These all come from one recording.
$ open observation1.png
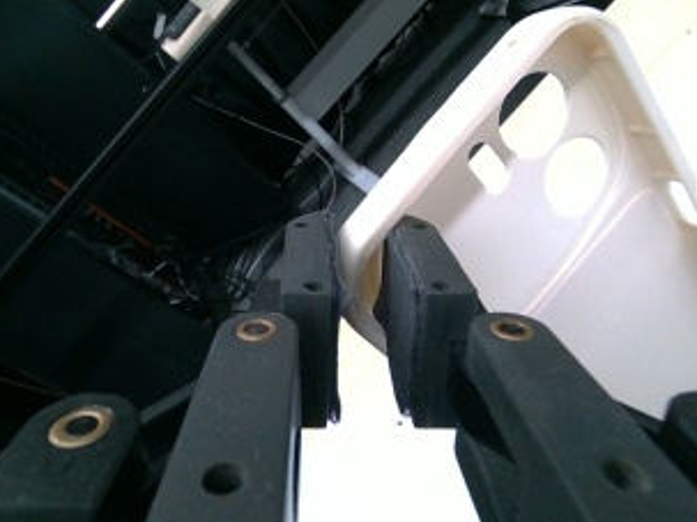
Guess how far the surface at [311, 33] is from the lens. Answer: 1558 mm
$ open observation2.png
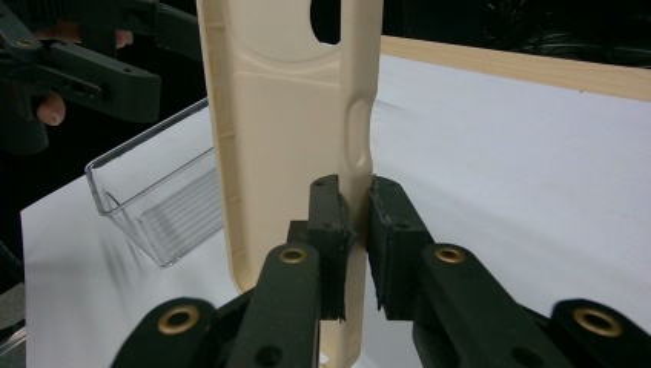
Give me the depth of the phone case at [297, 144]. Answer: 138 mm
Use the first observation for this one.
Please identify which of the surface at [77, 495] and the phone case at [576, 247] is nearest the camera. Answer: the surface at [77, 495]
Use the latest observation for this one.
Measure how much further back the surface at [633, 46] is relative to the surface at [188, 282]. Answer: 1080 mm
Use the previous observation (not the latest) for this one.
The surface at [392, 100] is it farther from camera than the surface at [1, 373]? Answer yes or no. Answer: yes
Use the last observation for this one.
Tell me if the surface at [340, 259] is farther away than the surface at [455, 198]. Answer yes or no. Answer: no
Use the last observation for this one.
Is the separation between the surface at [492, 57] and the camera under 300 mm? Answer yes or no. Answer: no
